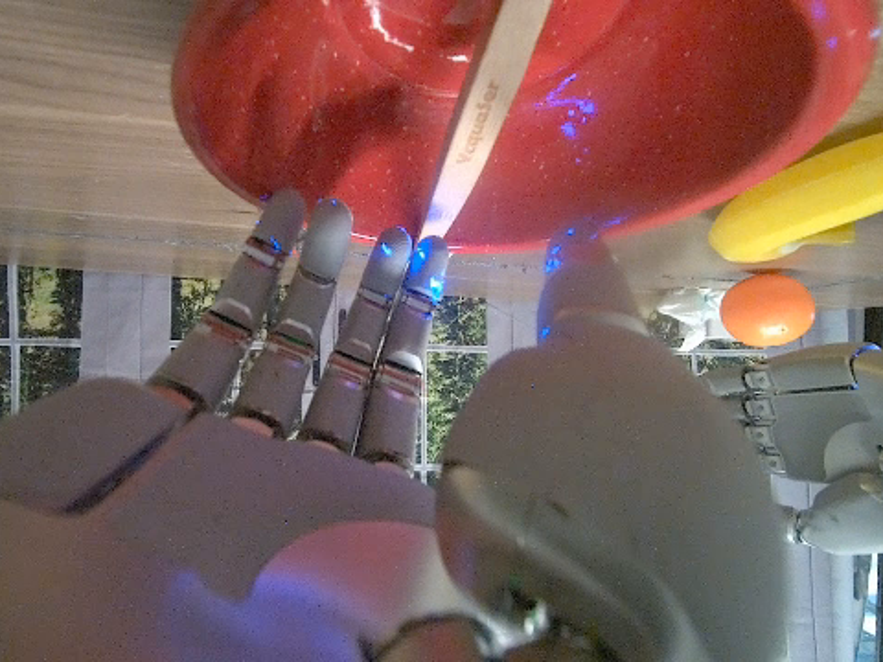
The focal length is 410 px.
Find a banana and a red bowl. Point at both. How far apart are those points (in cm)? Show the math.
Banana: at (837, 184), depth ~ 19.1 cm
Red bowl: at (339, 102), depth ~ 15.3 cm
Difference in the image plane ~ 22.8 cm
Depth difference = 19.1 - 15.3 = 3.8 cm
Straight-line distance = sqrt(difference in the image plane**2 + depth difference**2) = sqrt(22.8**2 + 3.8**2) = 23.1 cm
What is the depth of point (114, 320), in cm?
71.6
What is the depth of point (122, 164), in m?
0.267
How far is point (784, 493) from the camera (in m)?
0.751
